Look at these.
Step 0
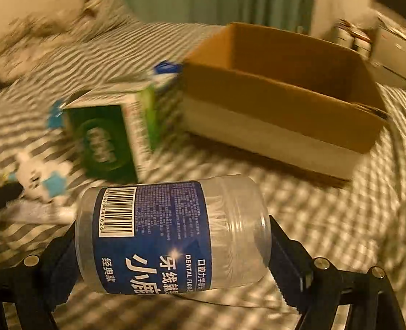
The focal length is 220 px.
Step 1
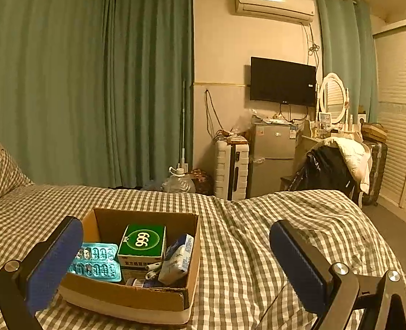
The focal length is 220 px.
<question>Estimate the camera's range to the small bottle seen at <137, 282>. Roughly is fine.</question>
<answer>approximately 30 cm</answer>
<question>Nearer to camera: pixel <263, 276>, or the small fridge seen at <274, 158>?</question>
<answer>pixel <263, 276></answer>
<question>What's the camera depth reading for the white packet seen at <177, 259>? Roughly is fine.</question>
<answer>approximately 29 cm</answer>
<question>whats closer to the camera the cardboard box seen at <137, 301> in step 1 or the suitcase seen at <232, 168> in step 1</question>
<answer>the cardboard box</answer>
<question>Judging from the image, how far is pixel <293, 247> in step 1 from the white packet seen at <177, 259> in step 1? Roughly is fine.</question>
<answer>approximately 24 cm</answer>
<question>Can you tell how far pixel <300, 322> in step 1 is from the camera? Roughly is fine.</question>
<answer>approximately 26 cm</answer>
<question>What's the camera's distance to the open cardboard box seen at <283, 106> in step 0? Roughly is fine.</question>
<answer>approximately 19 cm</answer>
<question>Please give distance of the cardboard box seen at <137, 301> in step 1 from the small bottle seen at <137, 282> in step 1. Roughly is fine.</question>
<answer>approximately 5 cm</answer>
